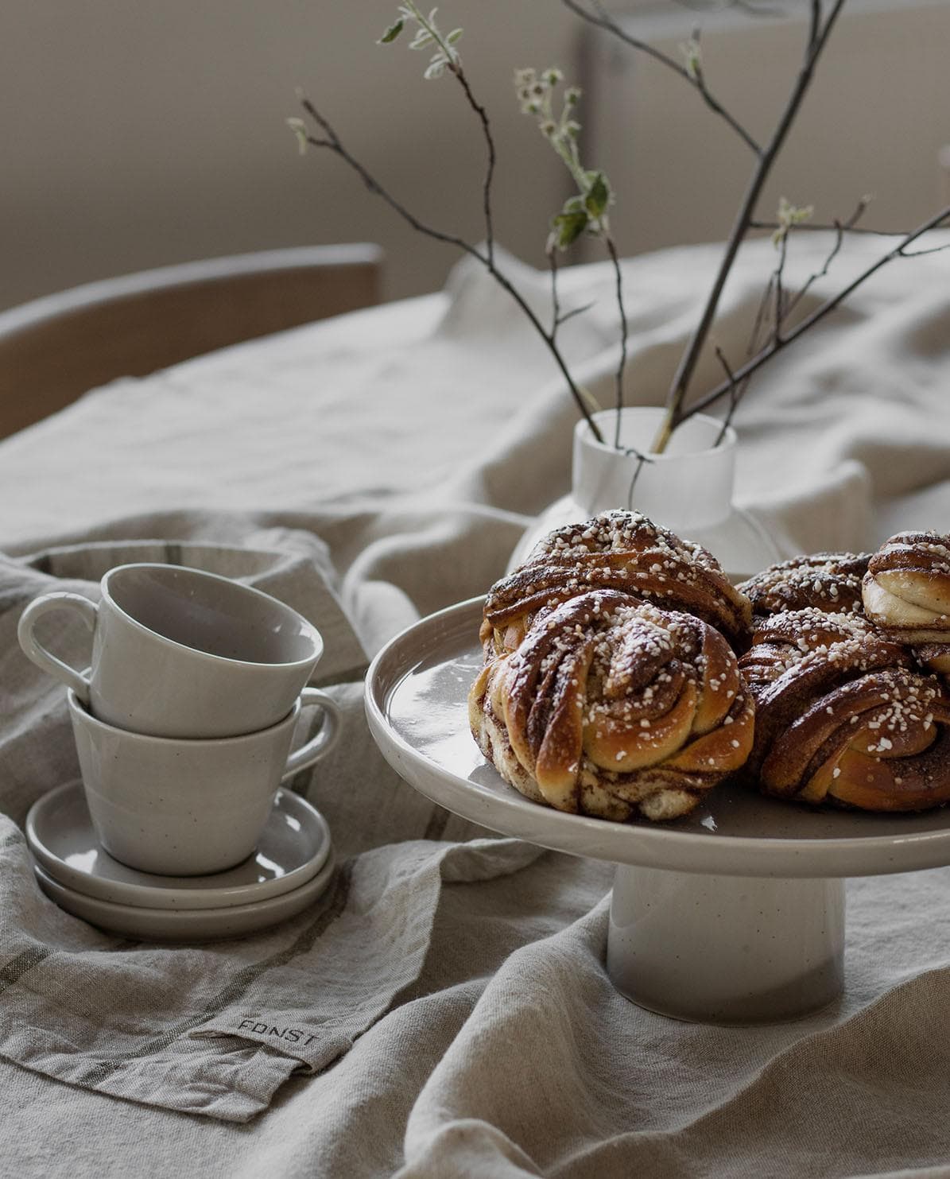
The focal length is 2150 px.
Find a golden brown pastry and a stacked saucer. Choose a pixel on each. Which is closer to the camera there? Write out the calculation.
Golden brown pastry: pixel (613, 710), depth: about 75.4 cm
Stacked saucer: pixel (180, 897), depth: about 86.6 cm
Comparison: 75.4 < 86.6
Closer to the camera: golden brown pastry
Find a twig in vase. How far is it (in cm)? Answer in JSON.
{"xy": [575, 205], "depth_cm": 99.3}
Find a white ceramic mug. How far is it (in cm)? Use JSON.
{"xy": [183, 653], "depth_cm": 84.7}
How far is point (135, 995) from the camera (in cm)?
82.8
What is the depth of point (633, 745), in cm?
74.4
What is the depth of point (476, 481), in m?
1.329
